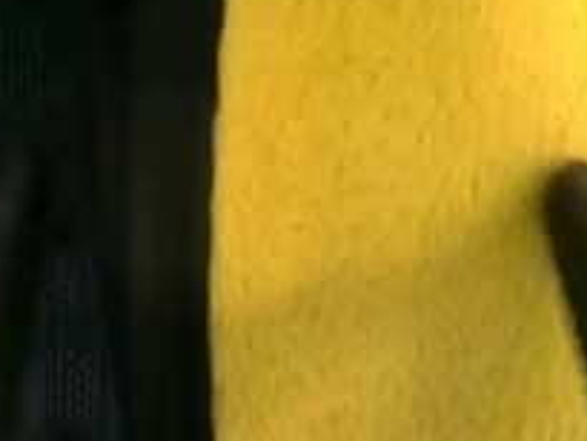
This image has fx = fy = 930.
From the lens, the spot at pixel (408, 107) is about 12.3 cm away.
Relative to the camera, the spot at pixel (67, 158) sits at a depth of 12.0 cm.
The depth of the spot at pixel (282, 173) is 12.3 cm.
Taking depth into account, the spot at pixel (52, 385) and the spot at pixel (67, 158) are 3.3 cm apart.
The distance between the camera and the spot at pixel (488, 304) comes out to 13.7 cm.
The distance of the spot at pixel (362, 156) from the spot at pixel (408, 107) is about 0.9 cm.
